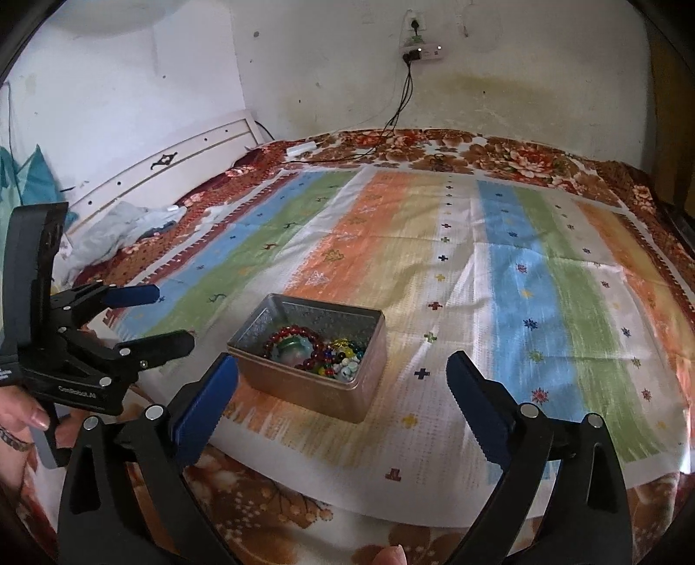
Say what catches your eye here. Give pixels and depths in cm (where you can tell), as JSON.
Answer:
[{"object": "white headboard", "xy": [174, 174], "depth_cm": 90.3}, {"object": "dark red bead bracelet", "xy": [289, 333]}, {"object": "striped cloth", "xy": [478, 270], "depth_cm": 39.1}, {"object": "metal tin", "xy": [304, 389], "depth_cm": 22.3}, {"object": "floral bedspread", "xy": [478, 150], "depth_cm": 84.1}]

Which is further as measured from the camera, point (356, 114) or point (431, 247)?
point (356, 114)

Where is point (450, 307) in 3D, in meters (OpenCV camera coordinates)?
(0.141, 0.030, 0.343)

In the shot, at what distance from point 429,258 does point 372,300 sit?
13.6cm

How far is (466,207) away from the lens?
0.57m

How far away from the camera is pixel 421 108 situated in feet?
3.06

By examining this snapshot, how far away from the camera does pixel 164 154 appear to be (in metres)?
0.85

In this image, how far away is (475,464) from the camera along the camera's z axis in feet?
0.56

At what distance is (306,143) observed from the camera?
1150 millimetres

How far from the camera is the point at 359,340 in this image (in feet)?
0.96

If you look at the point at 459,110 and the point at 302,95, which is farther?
the point at 302,95

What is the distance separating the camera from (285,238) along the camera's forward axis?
0.54 m

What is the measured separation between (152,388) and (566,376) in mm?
525

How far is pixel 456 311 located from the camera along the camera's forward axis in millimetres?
334

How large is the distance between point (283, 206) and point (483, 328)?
1.907 ft

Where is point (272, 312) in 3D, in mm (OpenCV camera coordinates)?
(-89, 33, 309)

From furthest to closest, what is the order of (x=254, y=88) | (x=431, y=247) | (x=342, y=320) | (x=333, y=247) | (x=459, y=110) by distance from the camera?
(x=254, y=88) → (x=459, y=110) → (x=333, y=247) → (x=431, y=247) → (x=342, y=320)

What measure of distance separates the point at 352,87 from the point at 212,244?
0.96m
